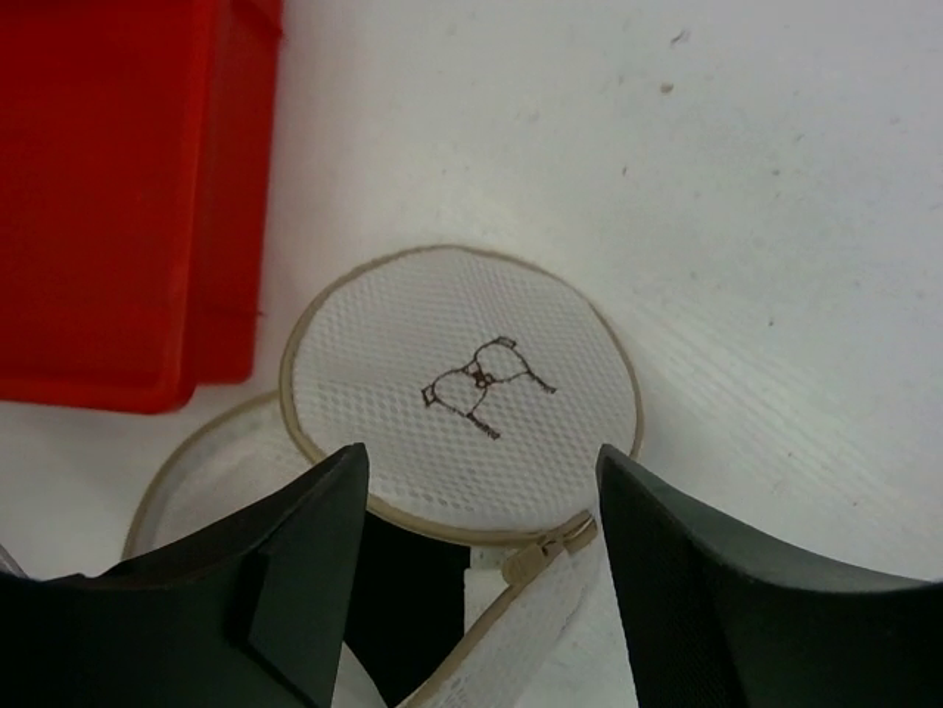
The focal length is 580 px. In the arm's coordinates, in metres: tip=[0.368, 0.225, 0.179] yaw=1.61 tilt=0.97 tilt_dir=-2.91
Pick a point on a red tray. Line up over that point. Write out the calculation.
Red tray: pixel (136, 103)
Spot straight below the gripper: (543, 419)
Error right in the image ≈ -0.289 m
Error up in the image ≈ 0.210 m
Image right, in the arm's axes = (cos(yaw), sin(yaw)) = (cos(1.61), sin(1.61)) = (-0.039, 0.999)
Image up, in the arm's axes = (-sin(yaw), cos(yaw)) = (-0.999, -0.039)
Move = error right × image right + error up × image up = -0.289 × (-0.039, 0.999) + 0.210 × (-0.999, -0.039) = (-0.199, -0.297) m
Target = tip + move = (0.368, 0.225) + (-0.199, -0.297) = (0.169, -0.072) m
Distance to move = √((-0.199)² + (-0.297)²) = 0.358 m
Lined up to begin with (within 0.02 m)? 0.358 ≥ 0.02, so no
